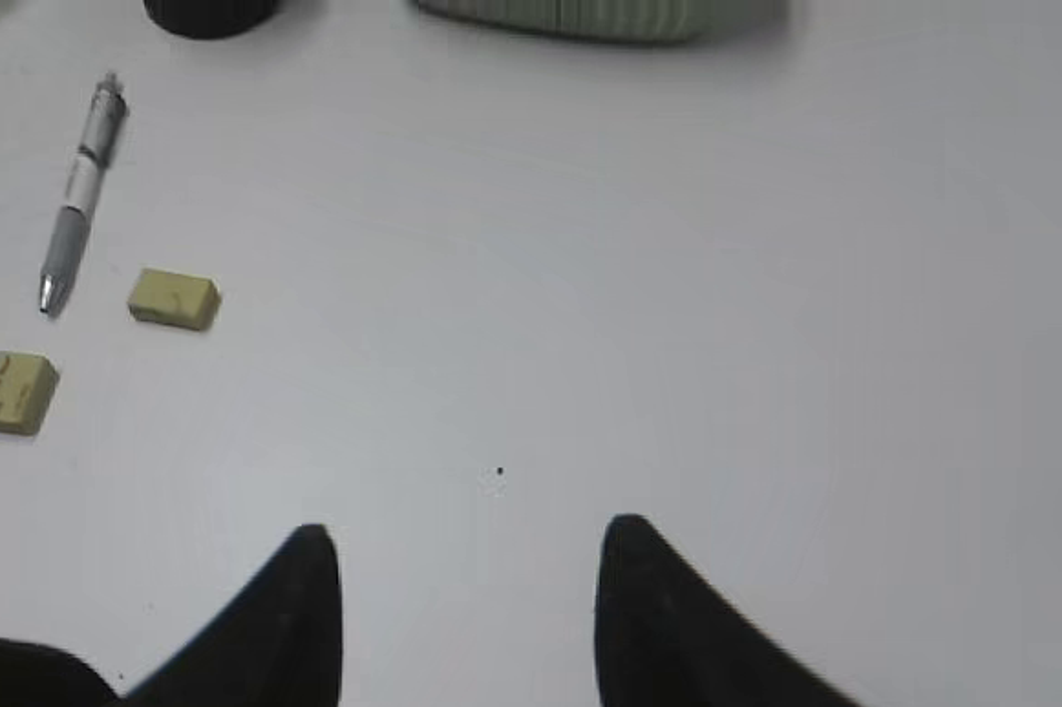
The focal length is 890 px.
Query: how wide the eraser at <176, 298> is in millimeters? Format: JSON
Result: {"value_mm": 23}
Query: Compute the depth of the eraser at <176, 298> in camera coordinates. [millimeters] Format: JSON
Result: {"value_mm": 385}
